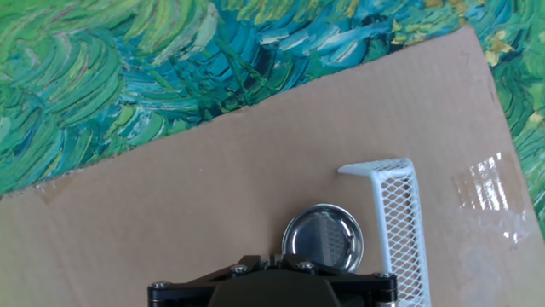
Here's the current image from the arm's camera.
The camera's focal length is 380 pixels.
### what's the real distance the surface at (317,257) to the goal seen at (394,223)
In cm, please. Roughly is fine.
7

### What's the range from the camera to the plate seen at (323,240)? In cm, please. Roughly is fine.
29

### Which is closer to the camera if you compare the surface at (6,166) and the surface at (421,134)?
surface at (6,166)

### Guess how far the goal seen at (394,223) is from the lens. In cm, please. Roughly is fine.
30

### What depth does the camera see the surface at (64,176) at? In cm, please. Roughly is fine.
26

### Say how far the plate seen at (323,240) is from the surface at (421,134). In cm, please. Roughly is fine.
12

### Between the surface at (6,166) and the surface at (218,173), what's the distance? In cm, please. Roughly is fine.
14

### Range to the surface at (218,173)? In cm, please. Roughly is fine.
28

